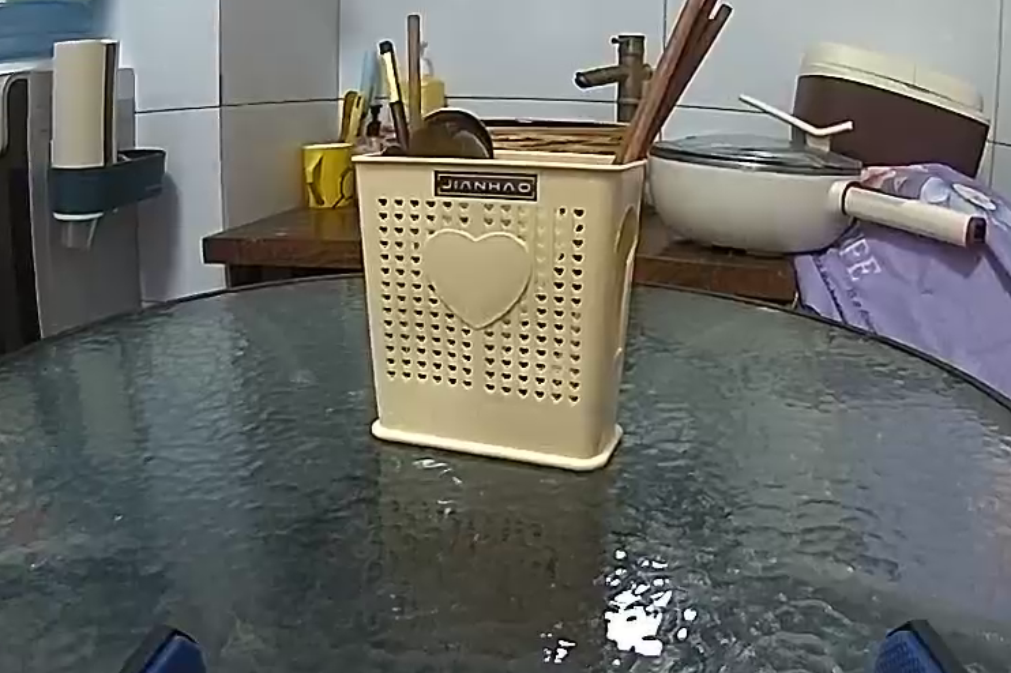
Question: Which is it in the photo: is the cream perforated utensil holder at pixel column 495, row 267 to the left or to the right of the white pan at pixel column 744, row 194?
[A] left
[B] right
Answer: A

Question: Quick one: is the white pan at pixel column 744, row 194 closer to the lens than the cream perforated utensil holder at pixel column 495, row 267, or farther?
[A] closer
[B] farther
Answer: B

Question: Given a maximum jaw aperture of 300 mm, is the cream perforated utensil holder at pixel column 495, row 267 narrow enough to be grasped between the jaws?
[A] Yes
[B] No
Answer: A

